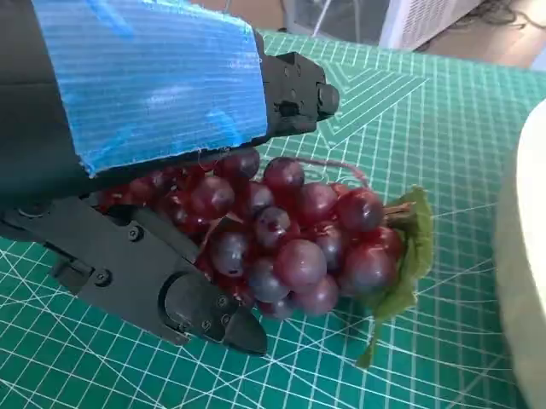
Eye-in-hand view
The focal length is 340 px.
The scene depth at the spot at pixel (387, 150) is 22.2 cm.
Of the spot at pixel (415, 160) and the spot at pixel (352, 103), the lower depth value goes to the spot at pixel (415, 160).
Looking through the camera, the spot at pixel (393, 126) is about 23.9 cm away.
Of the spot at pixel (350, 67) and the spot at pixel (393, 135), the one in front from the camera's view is the spot at pixel (393, 135).
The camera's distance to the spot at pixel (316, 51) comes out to 31.0 cm.
